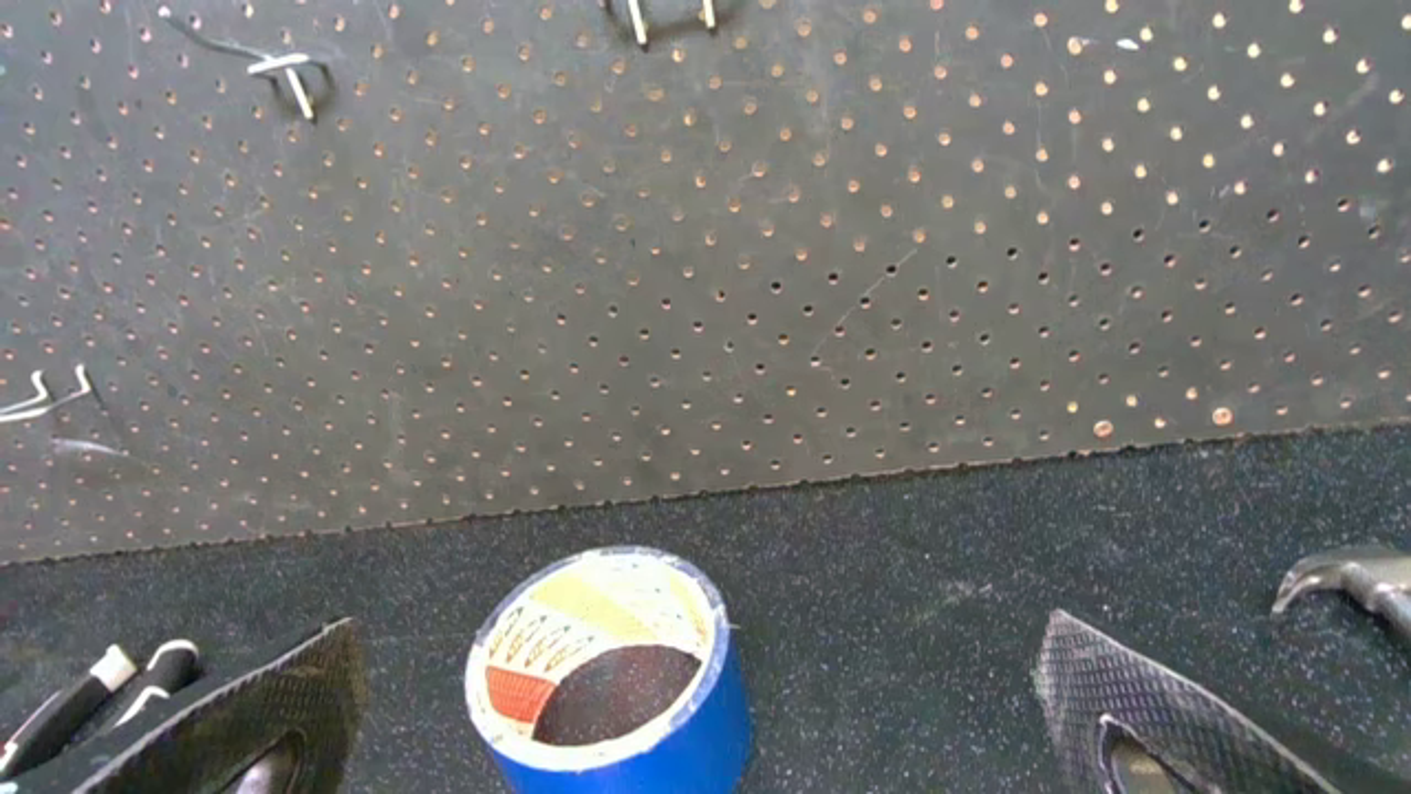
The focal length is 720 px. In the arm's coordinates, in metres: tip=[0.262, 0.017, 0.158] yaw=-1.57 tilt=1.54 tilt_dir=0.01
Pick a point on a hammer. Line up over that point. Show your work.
Hammer: pixel (1359, 570)
Spot straight below the gripper: below the picture
Error right in the picture ~ 0.200 m
Error up in the picture ~ 0.118 m
Picture right, in the arm's axes = (cos(yaw), sin(yaw)) = (cos(-1.57), sin(-1.57)) = (0.001, -1.000)
Picture up, in the arm's axes = (-sin(yaw), cos(yaw)) = (1.000, 0.001)
Move = error right * picture right + error up * picture up = 0.200 * (0.001, -1.000) + 0.118 * (1.000, 0.001) = (0.118, -0.200) m
New position = tip + move = (0.262, 0.017) + (0.118, -0.200) = (0.380, -0.183) m
Distance to move = sqrt(0.118**2 + (-0.200)**2) = 0.232 m
Lined up to begin with (within 0.02 m)? 0.232 >= 0.02, so no
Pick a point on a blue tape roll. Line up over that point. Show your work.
Blue tape roll: pixel (684, 753)
Spot straight below the gripper: below the picture
Error right in the picture ~ -0.028 m
Error up in the picture ~ 0.060 m
Picture right, in the arm's axes = (cos(yaw), sin(yaw)) = (cos(-1.57), sin(-1.57)) = (0.001, -1.000)
Picture up, in the arm's axes = (-sin(yaw), cos(yaw)) = (1.000, 0.001)
Move = error right * picture right + error up * picture up = -0.028 * (0.001, -1.000) + 0.060 * (1.000, 0.001) = (0.060, 0.028) m
New position = tip + move = (0.262, 0.017) + (0.060, 0.028) = (0.322, 0.045) m
Distance to move = sqrt(0.060**2 + 0.028**2) = 0.066 m
Lined up to begin with (within 0.02 m)? 0.066 >= 0.02, so no
